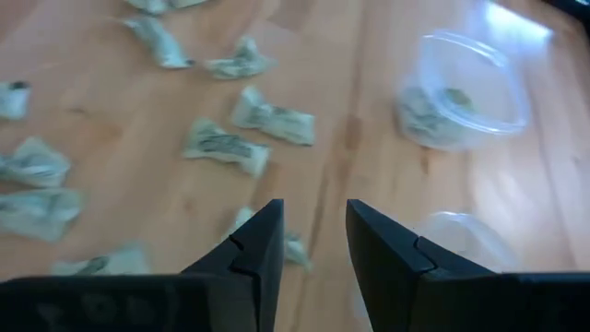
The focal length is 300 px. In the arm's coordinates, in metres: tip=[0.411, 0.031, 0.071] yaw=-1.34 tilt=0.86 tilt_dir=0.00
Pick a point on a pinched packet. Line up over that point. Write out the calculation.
Pinched packet: pixel (218, 146)
Spot straight below the gripper: (275, 255)
Offset right in the picture ≈ -0.042 m
Offset up in the picture ≈ 0.062 m
Picture right, in the arm's axes = (cos(yaw), sin(yaw)) = (cos(-1.34), sin(-1.34)) = (0.229, -0.973)
Picture up, in the arm's axes = (-sin(yaw), cos(yaw)) = (0.973, 0.229)
Move = offset right * picture right + offset up * picture up = -0.042 * (0.229, -0.973) + 0.062 * (0.973, 0.229) = (0.051, 0.055) m
New position = tip + move = (0.411, 0.031) + (0.051, 0.055) = (0.462, 0.086) m
Length of the move = sqrt(0.051^2 + 0.055^2) = 0.075 m
Lined up to begin with (within 0.02 m)? 0.075 >= 0.02, so no
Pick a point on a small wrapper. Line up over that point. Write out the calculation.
Small wrapper: pixel (38, 211)
Spot straight below the gripper: (275, 255)
Offset right in the picture ≈ -0.122 m
Offset up in the picture ≈ 0.012 m
Picture right, in the arm's axes = (cos(yaw), sin(yaw)) = (cos(-1.34), sin(-1.34)) = (0.229, -0.973)
Picture up, in the arm's axes = (-sin(yaw), cos(yaw)) = (0.973, 0.229)
Move = offset right * picture right + offset up * picture up = -0.122 * (0.229, -0.973) + 0.012 * (0.973, 0.229) = (-0.016, 0.121) m
New position = tip + move = (0.411, 0.031) + (-0.016, 0.121) = (0.395, 0.152) m
Length of the move = sqrt((-0.016)^2 + 0.121^2) = 0.122 m
Lined up to begin with (within 0.02 m)? 0.122 >= 0.02, so no
